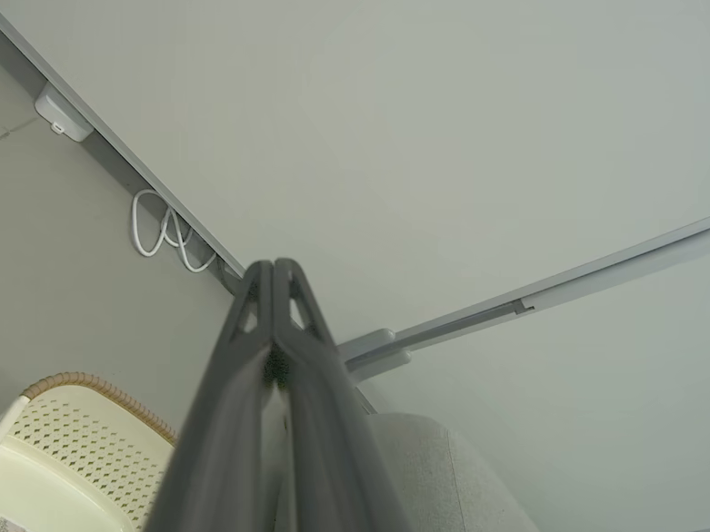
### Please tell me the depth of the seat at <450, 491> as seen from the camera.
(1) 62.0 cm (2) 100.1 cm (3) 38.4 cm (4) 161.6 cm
1

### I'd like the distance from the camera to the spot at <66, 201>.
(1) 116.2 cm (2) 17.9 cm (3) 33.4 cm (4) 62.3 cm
4

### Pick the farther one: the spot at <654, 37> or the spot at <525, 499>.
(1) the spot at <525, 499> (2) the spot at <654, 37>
1

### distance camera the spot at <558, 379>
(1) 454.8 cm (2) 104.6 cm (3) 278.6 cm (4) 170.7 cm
2

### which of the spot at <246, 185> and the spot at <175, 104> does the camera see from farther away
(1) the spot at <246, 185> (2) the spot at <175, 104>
1

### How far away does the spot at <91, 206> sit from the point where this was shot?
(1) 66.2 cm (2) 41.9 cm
1

